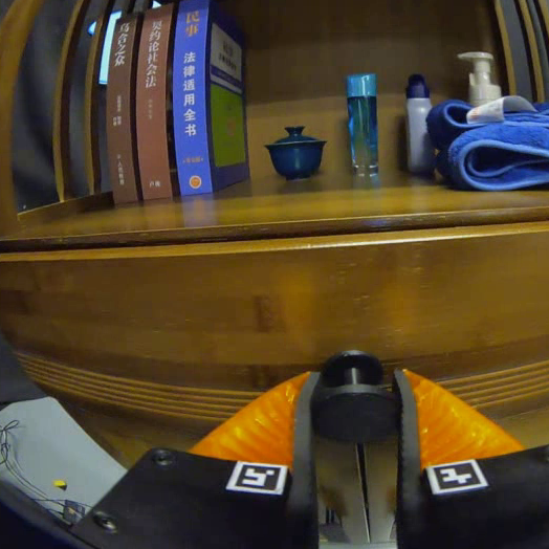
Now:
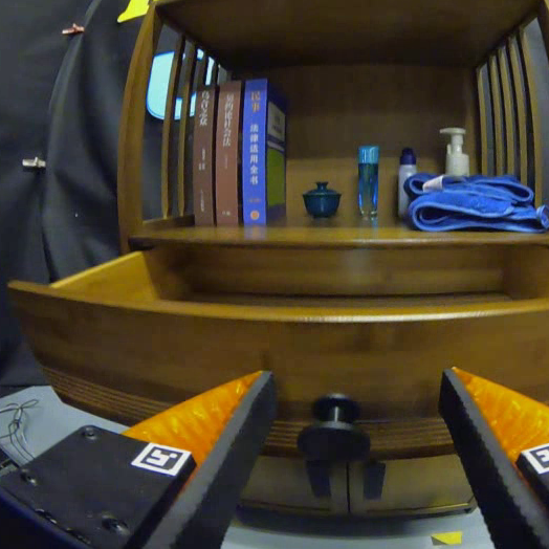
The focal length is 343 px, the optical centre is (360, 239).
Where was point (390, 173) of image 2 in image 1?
[392, 111]
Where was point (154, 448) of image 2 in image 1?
on the gripper
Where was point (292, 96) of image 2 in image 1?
[251, 28]
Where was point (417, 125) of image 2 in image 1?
[422, 55]
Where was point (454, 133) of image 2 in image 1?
[478, 58]
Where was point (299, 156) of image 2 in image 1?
[262, 99]
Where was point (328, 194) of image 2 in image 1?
[305, 142]
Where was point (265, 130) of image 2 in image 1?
[206, 60]
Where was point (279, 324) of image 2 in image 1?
moved
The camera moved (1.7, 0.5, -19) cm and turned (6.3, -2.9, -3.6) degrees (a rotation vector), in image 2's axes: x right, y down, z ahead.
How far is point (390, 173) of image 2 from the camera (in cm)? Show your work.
Same point in image 1: (392, 111)
Lens distortion: too large to triangulate
Estimated depth ≈ 66.9 cm
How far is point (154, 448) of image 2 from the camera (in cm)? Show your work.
Same point in image 1: it moves with the camera, so can't triangulate
Estimated depth ≈ 6.4 cm
